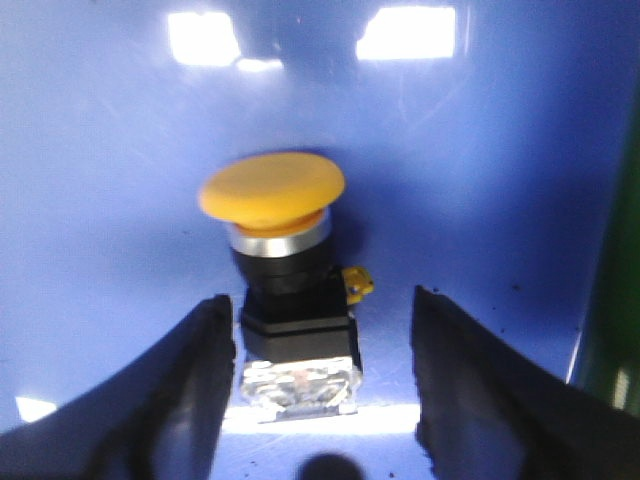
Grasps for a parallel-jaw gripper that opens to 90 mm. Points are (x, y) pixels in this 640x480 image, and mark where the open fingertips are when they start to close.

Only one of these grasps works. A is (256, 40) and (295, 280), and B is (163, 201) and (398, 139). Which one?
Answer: B

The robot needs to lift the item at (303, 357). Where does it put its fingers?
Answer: [[214, 294], [405, 273]]

